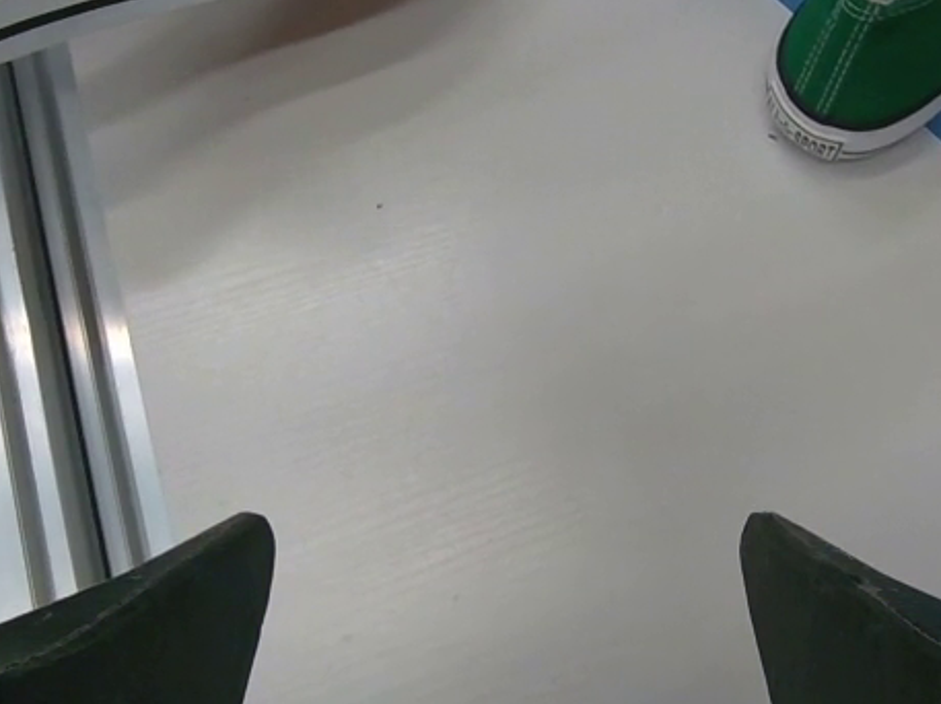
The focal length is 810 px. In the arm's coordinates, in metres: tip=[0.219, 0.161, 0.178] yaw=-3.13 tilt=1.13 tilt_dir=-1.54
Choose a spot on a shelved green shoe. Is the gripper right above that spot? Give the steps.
Shelved green shoe: at (937, 1)
Going straight down, the gripper lands at: (521, 592)
Gap right in the image ~ 0.151 m
Gap up in the image ~ 0.207 m
Image right, in the arm's axes = (cos(yaw), sin(yaw)) = (cos(-3.13), sin(-3.13)) = (-1.000, -0.012)
Image up, in the arm's axes = (-sin(yaw), cos(yaw)) = (0.012, -1.000)
Move = gap right * image right + gap up * image up = 0.151 * (-1.000, -0.012) + 0.207 * (0.012, -1.000) = (-0.149, -0.209) m
Target = tip + move = (0.219, 0.161) + (-0.149, -0.209) = (0.070, -0.048) m
Length of the move = sqrt((-0.149)**2 + (-0.209)**2) = 0.257 m
Lined up (within 0.02 m)? 0.257 >= 0.02, so no
